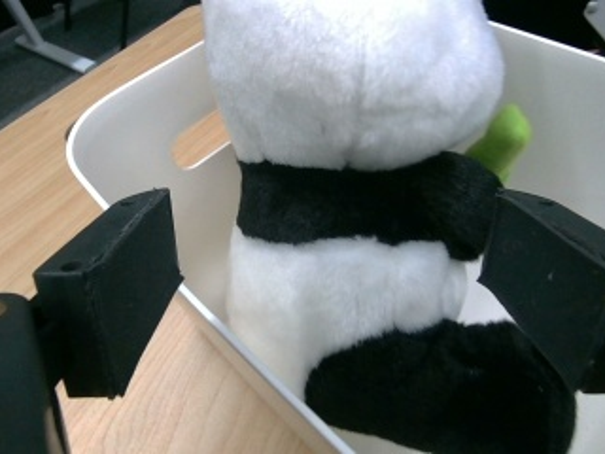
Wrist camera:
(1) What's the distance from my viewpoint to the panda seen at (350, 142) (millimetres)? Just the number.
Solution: 128
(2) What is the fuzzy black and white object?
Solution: It is a stuffed toy panda.
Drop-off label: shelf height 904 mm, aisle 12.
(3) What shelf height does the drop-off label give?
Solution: 904 mm
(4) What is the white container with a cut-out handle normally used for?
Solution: Holding and carrying things.
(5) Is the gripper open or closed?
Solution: It is open.
